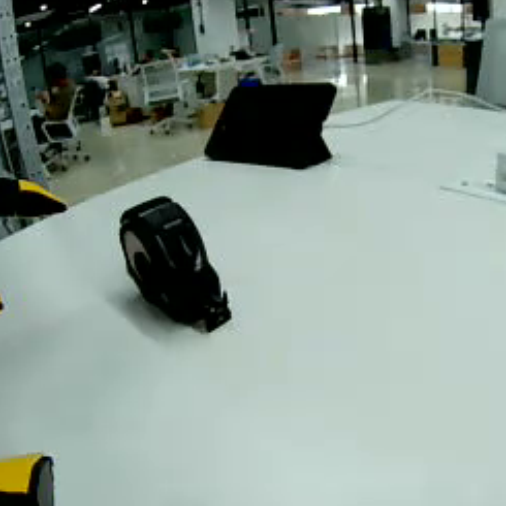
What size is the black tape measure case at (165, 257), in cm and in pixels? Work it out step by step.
True span: about 9.9 cm
Opposite edges: (142, 203), (194, 322)
Span in pixels = sqrt((194 - 142)^2 + (322 - 203)^2) = 130 px
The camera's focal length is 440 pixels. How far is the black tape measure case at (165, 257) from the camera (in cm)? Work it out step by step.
Depth = focal length * true span / span in pixels = 440 * 9.9 / 130 = 33.5 cm
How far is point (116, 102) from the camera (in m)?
4.947
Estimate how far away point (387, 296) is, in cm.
33.3
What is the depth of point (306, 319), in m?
0.318
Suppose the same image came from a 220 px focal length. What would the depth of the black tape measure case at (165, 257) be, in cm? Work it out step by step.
Depth = focal length * true span / span in pixels = 220 * 9.9 / 130 = 16.8 cm
